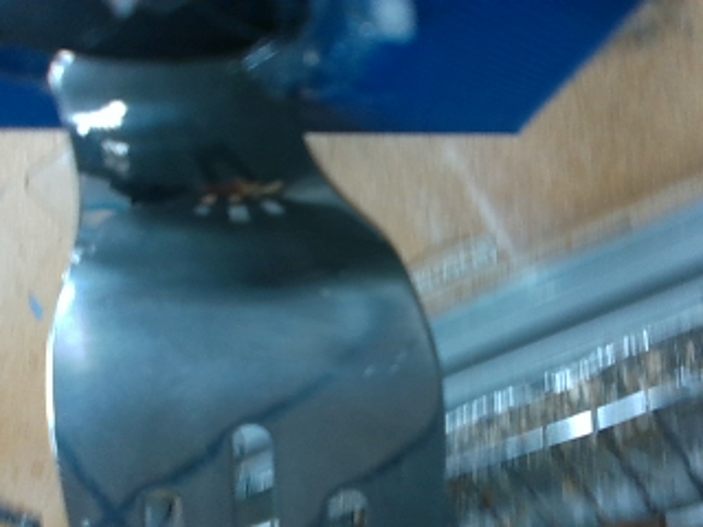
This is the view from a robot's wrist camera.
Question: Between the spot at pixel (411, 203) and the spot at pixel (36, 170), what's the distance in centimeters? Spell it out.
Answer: twenty-two centimetres

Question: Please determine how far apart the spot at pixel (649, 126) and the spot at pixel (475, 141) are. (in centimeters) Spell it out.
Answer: eight centimetres

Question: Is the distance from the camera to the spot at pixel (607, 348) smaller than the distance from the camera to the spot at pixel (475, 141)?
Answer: yes

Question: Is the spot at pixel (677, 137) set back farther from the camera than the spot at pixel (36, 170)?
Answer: no

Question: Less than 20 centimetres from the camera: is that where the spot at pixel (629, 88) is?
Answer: no

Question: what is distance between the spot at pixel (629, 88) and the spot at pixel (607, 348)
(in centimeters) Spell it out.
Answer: twelve centimetres

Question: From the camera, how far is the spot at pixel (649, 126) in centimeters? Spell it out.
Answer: thirty centimetres

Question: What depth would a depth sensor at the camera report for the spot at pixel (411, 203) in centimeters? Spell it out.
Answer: thirty-five centimetres

